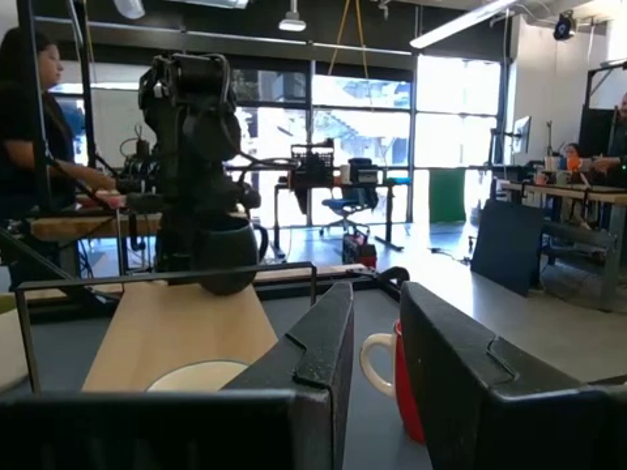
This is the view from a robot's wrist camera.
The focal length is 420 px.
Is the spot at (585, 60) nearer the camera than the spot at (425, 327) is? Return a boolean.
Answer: False
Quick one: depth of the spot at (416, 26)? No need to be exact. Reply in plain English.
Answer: I'd estimate 3.8 meters.
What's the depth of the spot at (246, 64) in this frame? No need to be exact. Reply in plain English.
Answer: 3.7 meters, roughly.
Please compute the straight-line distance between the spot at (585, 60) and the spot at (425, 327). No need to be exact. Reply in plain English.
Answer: My estimate is 4.7 meters.
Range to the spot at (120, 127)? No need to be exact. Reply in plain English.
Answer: Approximately 3.3 meters.
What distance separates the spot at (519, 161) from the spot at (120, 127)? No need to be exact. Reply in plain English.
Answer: Approximately 3.1 meters.
